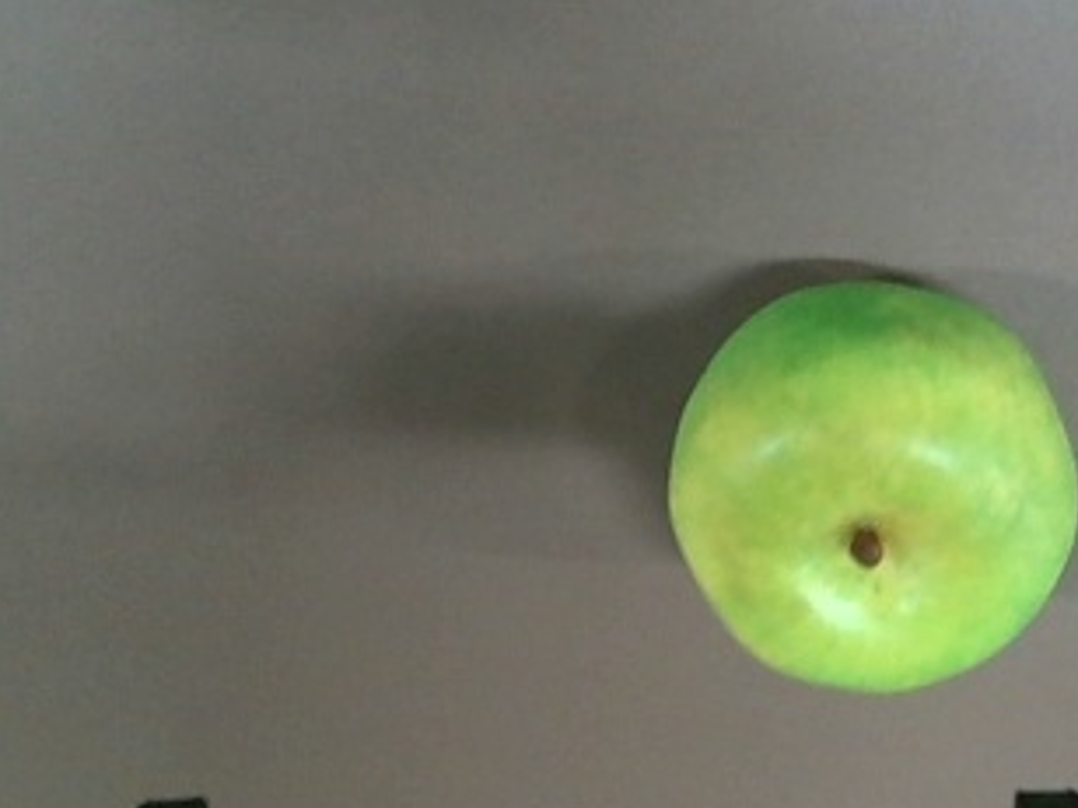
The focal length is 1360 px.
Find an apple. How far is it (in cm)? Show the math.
Pixel: (873, 494)
Endpoints: (805, 288), (936, 680)
Apparent size = √((936 − 805)² + (680 − 288)²) = 413 px
Actual size ≈ 8.1 cm
Depth = focal length × actual size / apparent size = 1360 × 8.1 / 413 = 26.7 cm
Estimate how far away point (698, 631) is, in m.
0.335
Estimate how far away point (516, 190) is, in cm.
30.0
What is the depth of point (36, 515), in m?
0.338
